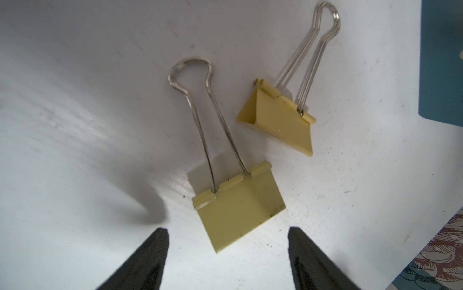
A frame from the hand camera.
how far sideways is the pale yellow binder clip at column 240, row 208 from the tool tip
0.7cm right
How far must the end effector move forward until its tips are level with the pale yellow binder clip at column 240, row 208?
0.7cm
For the tool to point directly at the pale yellow binder clip at column 240, row 208, does it move up or down in the camera picture?
1: down
2: up
2
